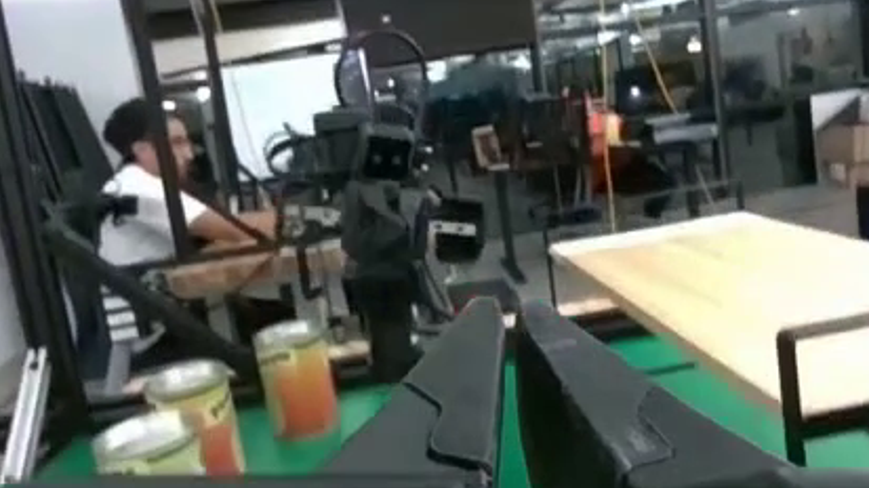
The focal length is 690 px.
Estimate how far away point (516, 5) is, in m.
4.896
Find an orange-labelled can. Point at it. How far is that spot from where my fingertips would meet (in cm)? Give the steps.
Where the fingertips would meet: at (514, 343), depth: about 10.9 cm
Orange-labelled can: at (293, 348), depth: about 66.3 cm
Forward = object depth - fingertip depth = 66.3 - 10.9 = 55.4 cm
Right of the fingertips: about -16.0 cm
Down from the fingertips: about 9.9 cm
Straight-line distance = sqrt(forward^2 + right^2 + down^2) = sqrt(55.4^2 + (-16.0)^2 + 9.9^2) = 58.5 cm
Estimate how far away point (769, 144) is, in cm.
506.0
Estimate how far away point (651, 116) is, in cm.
500.8
